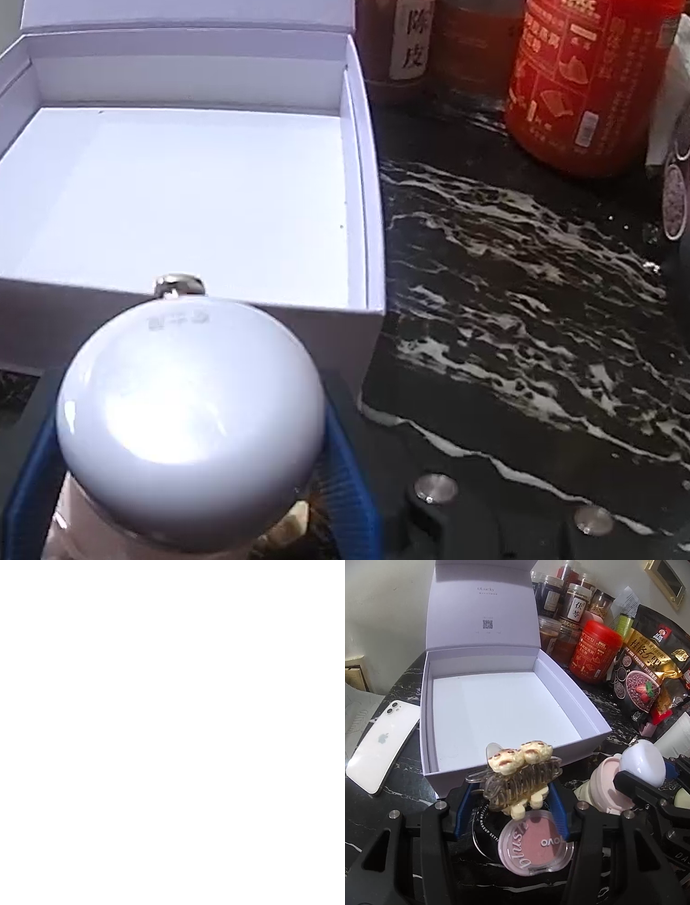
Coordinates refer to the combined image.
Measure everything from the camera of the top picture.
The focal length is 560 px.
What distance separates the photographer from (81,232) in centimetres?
25.8

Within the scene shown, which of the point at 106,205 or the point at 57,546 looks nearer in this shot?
the point at 57,546

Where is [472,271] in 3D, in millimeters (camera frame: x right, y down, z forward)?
(65, -3, 277)

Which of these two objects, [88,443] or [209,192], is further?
[209,192]

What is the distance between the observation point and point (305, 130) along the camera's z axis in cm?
34.0

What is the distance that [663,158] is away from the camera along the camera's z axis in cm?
32.7

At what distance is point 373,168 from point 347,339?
0.080 meters

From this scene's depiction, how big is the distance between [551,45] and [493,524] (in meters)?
0.302

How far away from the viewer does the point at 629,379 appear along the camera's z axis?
9.52 inches

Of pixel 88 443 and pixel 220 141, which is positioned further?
pixel 220 141

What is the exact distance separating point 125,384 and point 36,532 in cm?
3.0

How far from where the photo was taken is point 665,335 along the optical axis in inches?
10.33

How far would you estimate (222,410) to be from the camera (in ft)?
0.295

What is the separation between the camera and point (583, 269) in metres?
0.288

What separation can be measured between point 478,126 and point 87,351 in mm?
338

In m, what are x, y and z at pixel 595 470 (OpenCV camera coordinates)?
(0.109, 0.078, 0.209)

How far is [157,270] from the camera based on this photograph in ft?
0.814
